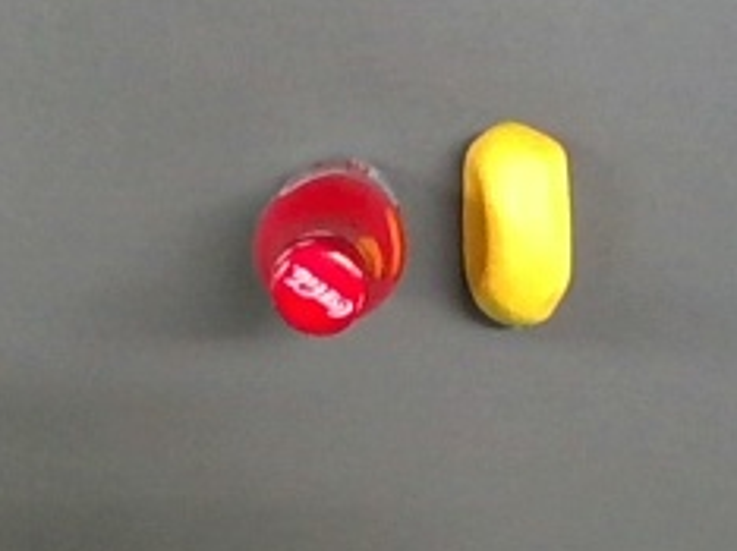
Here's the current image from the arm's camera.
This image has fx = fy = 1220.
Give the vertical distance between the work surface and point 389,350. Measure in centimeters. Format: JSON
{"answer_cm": 0.0}
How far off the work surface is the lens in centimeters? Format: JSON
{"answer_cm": 52.1}
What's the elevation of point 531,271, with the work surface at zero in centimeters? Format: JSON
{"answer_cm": 4.3}
